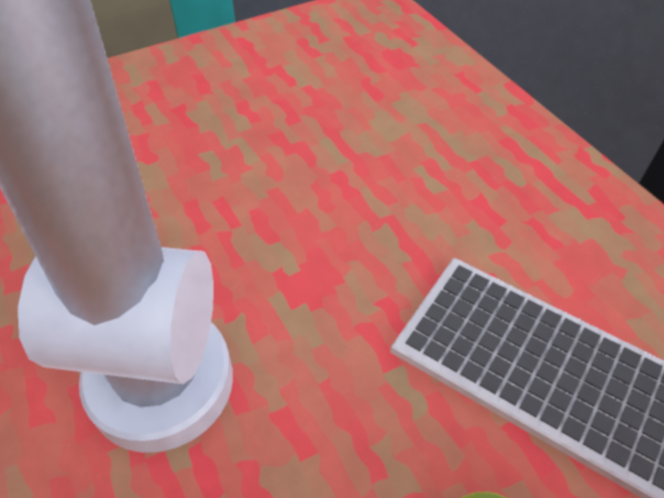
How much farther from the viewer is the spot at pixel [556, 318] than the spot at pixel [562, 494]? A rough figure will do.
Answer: 9 centimeters
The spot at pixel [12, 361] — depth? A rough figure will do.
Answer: 56 centimeters
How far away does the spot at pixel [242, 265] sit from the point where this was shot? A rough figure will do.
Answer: 63 centimeters
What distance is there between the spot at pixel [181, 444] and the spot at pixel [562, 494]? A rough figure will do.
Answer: 32 centimeters
